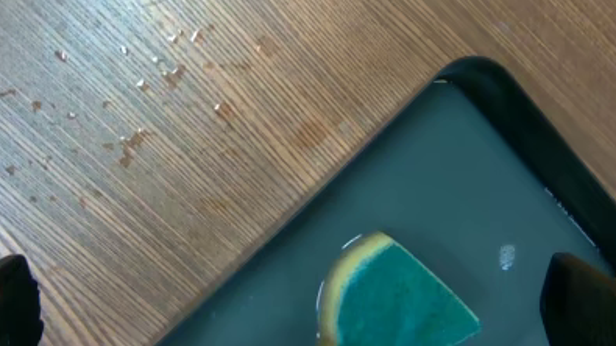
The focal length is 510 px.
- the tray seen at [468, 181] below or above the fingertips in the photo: above
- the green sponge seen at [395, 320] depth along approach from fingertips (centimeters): 10.5
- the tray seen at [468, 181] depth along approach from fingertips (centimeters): 16.9
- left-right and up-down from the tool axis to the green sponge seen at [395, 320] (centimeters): 5.2 right; 13.2 down
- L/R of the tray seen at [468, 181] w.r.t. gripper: right
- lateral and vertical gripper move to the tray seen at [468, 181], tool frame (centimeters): 10.2 right; 9.4 down
